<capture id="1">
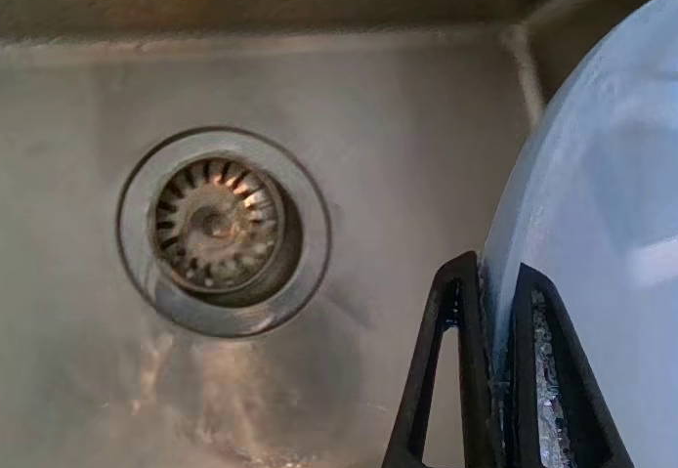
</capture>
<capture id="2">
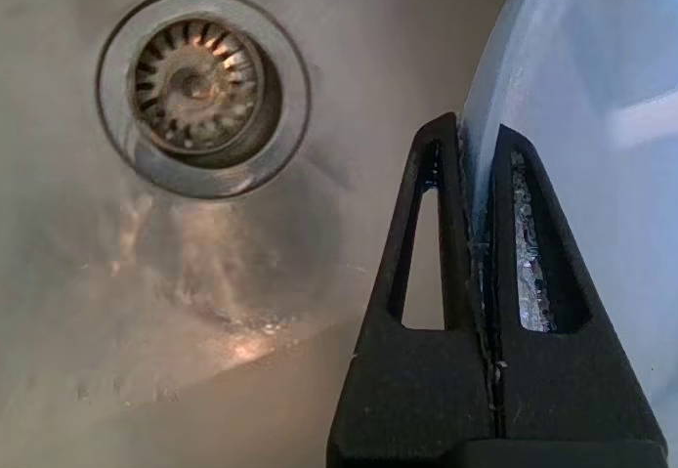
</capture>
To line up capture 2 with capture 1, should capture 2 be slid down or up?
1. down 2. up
1.

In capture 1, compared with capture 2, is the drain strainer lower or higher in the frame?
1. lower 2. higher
1.

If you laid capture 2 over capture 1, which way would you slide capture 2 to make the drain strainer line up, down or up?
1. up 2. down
2.

